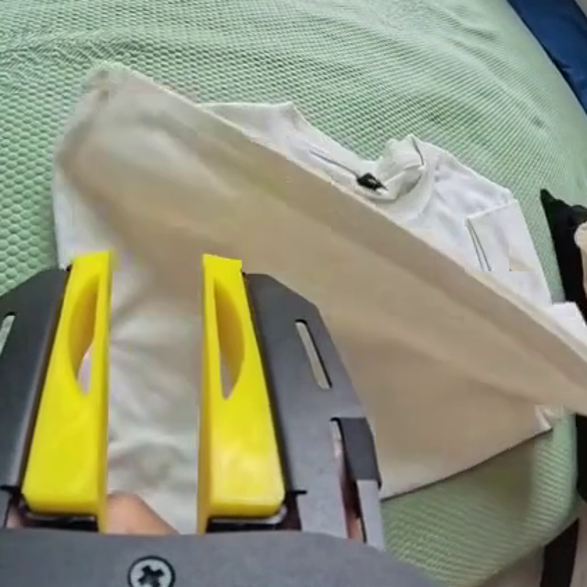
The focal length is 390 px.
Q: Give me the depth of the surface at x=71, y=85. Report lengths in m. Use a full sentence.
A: The distance from the camera to the surface at x=71, y=85 is 0.239 meters.
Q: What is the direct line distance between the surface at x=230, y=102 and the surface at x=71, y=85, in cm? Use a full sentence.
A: The distance separating the surface at x=230, y=102 and the surface at x=71, y=85 is roughly 13.1 centimeters.
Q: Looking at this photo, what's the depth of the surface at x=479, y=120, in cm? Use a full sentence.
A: From the viewpoint of this photo, the surface at x=479, y=120 is 51.2 centimeters away.
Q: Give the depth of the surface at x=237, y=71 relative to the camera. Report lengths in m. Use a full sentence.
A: The depth of the surface at x=237, y=71 is 0.318 meters.
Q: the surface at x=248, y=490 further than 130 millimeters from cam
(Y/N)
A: N.
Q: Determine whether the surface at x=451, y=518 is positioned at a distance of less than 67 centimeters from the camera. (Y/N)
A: Y.
